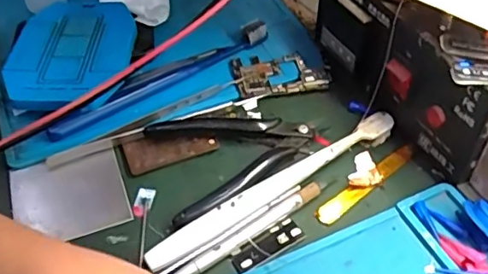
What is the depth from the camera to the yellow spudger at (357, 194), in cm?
34.8
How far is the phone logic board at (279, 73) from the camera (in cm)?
42.0
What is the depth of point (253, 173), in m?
0.359
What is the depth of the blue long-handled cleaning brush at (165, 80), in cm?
40.8
